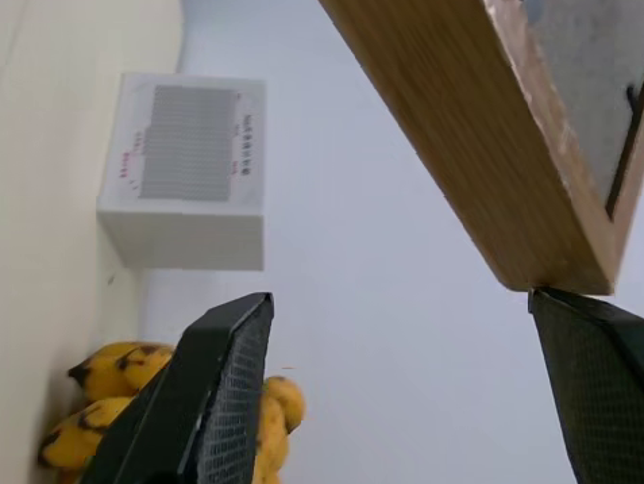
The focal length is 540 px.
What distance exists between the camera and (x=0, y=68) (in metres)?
0.267

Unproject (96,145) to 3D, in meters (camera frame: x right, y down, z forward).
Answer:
(-0.168, -0.072, 0.410)

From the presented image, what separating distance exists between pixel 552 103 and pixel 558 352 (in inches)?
1.65

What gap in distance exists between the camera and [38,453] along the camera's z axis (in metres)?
0.314

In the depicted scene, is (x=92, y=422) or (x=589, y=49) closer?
(x=589, y=49)

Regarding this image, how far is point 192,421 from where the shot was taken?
6.3cm

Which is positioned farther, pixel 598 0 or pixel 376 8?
pixel 598 0

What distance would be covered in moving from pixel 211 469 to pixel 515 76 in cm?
6.7

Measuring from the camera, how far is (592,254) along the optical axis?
0.091 m

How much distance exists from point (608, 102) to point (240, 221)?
34.2 cm

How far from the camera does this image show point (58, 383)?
35.1 centimetres

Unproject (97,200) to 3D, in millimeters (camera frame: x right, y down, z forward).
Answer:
(-170, -31, 415)

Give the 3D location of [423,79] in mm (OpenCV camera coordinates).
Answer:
(16, -25, 84)

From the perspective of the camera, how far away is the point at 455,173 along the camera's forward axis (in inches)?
3.66

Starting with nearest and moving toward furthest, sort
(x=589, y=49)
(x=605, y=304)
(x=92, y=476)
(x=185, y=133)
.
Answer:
(x=92, y=476), (x=605, y=304), (x=589, y=49), (x=185, y=133)

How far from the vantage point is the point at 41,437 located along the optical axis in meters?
0.320

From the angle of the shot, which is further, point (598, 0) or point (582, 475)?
point (598, 0)

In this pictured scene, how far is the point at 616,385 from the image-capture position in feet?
0.226

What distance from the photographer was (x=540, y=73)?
0.270 feet

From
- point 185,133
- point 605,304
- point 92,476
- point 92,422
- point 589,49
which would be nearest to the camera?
point 92,476

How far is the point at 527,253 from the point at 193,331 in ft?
0.202

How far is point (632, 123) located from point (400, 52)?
3.08 inches

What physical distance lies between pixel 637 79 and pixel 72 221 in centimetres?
34.3
